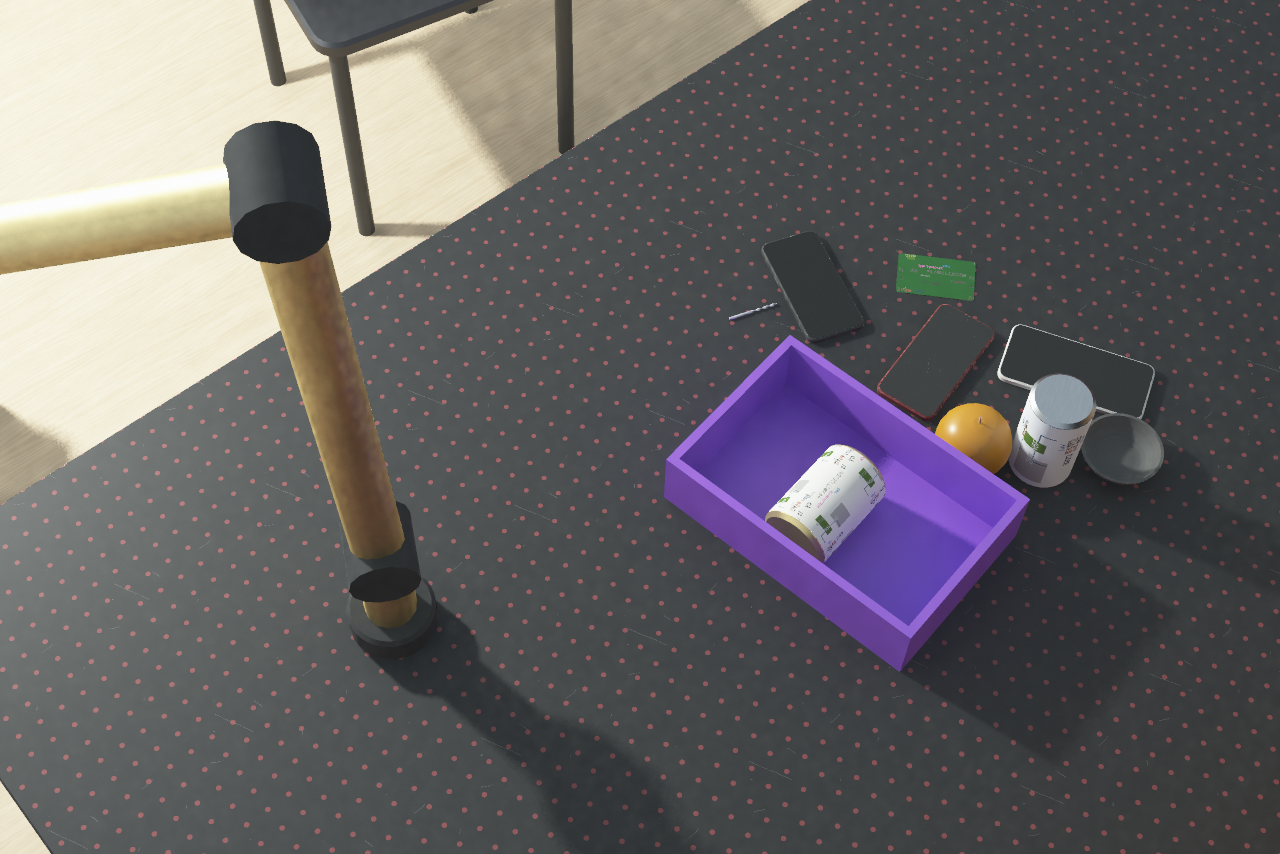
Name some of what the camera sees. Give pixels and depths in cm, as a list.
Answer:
- bowl (1122, 449): 197.1 cm
- can (1052, 430): 185.4 cm

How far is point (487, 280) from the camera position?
2076 millimetres

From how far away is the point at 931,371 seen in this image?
6.605 ft

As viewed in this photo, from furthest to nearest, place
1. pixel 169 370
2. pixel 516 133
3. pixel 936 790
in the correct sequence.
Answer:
pixel 516 133
pixel 169 370
pixel 936 790

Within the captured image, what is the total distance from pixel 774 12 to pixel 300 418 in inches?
69.90

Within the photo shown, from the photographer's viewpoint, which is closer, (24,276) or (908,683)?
(908,683)

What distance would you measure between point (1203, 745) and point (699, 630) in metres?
0.494

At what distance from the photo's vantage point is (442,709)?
5.922 feet

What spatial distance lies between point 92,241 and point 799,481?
798 mm

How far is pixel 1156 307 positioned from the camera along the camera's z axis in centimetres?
207.4

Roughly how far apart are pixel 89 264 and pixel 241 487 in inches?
52.95

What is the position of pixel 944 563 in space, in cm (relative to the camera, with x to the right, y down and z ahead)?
(30.7, 13.7, 189.6)

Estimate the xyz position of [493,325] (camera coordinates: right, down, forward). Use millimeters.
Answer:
(-159, -110, 2044)

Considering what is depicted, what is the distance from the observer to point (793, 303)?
2057 millimetres

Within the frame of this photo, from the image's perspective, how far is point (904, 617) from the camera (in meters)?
1.863

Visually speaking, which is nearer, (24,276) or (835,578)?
(835,578)

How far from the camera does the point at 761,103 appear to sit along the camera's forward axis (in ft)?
7.287

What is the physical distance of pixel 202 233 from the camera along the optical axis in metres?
1.296
